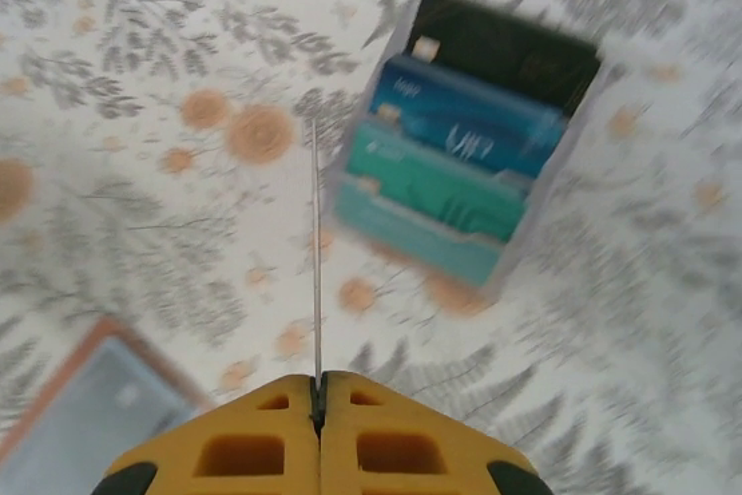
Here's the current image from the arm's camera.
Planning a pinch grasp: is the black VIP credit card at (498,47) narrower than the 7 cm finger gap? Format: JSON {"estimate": true}
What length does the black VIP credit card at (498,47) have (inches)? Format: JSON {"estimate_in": 3.5}
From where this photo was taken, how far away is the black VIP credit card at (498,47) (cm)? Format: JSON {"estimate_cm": 25.2}
